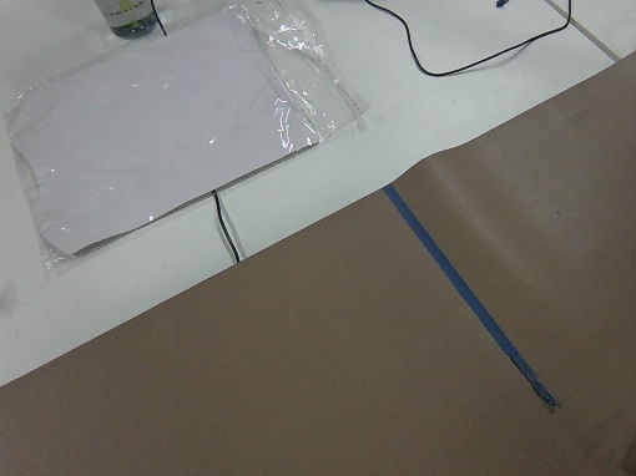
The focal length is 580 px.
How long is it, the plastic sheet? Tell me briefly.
Around 41.8 cm long.
